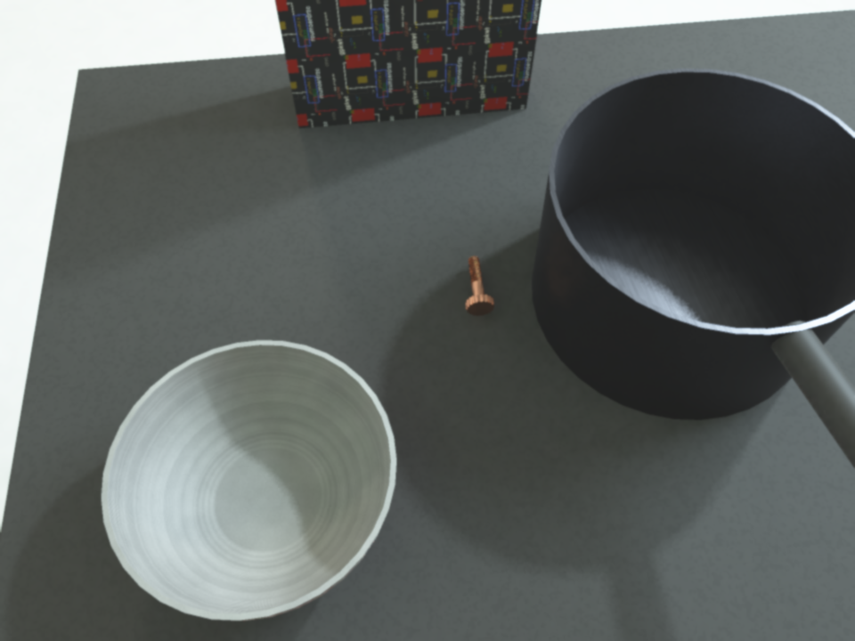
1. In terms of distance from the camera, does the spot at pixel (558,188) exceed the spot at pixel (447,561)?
Yes
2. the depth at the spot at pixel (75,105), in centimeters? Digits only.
64.8
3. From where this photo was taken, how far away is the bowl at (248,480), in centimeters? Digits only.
47.6
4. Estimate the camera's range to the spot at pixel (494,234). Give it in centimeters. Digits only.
57.9
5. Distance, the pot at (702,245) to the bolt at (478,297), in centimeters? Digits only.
17.6
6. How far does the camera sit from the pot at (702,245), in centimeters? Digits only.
56.9
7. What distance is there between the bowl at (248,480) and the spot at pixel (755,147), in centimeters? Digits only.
40.4
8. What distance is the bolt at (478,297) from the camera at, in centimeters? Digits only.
52.7
